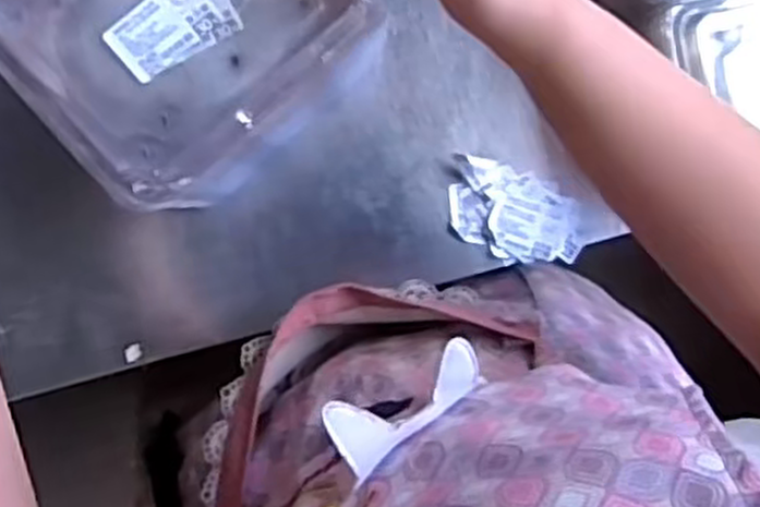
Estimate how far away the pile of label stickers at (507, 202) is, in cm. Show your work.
Edges: (448, 184), (581, 251)
Real size ≈ 10.1 cm
Size in the image = √((581 − 448)² + (251 − 184)²) = 149 px
Focal length ≈ 880 px
Distance = focal length × real size ÷ size in the image = 880 × 10.1 ÷ 149 = 59.7 cm
